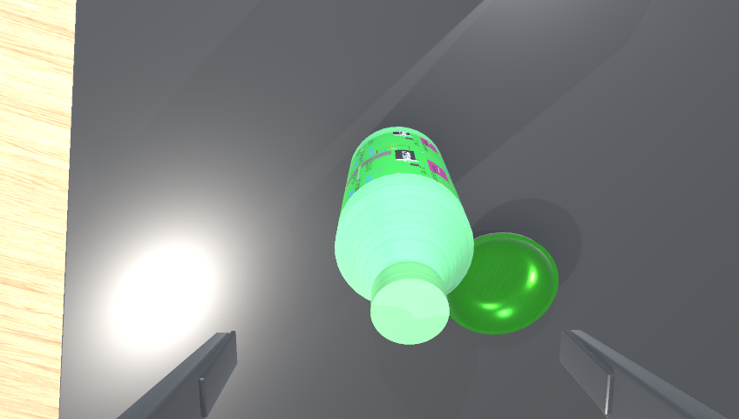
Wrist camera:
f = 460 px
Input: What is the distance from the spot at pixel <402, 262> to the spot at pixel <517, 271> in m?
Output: Approx. 0.199 metres
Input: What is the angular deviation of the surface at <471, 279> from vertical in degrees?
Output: Approx. 90°
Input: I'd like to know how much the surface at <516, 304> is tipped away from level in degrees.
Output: Approx. 41°
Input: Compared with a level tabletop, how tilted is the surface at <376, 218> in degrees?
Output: Approx. 58°
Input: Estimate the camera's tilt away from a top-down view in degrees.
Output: Approx. 23°
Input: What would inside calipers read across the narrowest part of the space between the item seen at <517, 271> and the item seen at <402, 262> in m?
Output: Approx. 0.032 metres
